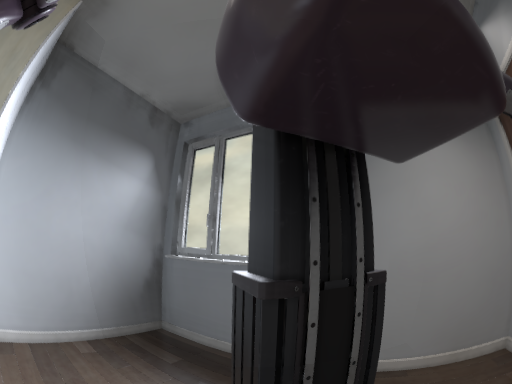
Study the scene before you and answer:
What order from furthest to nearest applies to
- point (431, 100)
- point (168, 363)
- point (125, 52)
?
point (125, 52), point (168, 363), point (431, 100)

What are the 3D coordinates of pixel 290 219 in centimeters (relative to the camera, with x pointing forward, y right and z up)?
(20.5, 3.2, -2.6)

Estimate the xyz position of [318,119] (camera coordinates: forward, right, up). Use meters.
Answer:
(0.174, 0.052, 0.060)

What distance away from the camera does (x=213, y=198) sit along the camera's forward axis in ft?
7.377

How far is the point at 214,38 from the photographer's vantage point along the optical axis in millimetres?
1497

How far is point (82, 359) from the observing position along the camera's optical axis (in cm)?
93.1

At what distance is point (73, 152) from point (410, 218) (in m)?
2.741

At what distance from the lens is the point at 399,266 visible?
50.65 inches

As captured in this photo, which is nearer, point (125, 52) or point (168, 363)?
point (168, 363)

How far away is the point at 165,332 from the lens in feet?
6.345

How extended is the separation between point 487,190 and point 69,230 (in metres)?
3.352

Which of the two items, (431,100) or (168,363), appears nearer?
(431,100)

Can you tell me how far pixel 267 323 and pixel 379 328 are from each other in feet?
0.491

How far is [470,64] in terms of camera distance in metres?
0.080

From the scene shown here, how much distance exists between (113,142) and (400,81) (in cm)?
231.9

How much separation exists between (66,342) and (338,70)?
2.283 meters

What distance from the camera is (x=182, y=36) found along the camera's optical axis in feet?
4.749

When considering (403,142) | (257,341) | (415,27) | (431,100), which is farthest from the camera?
(403,142)

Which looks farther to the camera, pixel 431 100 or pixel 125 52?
pixel 125 52

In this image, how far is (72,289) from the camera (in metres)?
1.282

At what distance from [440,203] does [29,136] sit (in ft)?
10.414

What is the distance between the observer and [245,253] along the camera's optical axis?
12.440 feet

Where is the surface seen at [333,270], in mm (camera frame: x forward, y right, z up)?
(203, 77, -78)
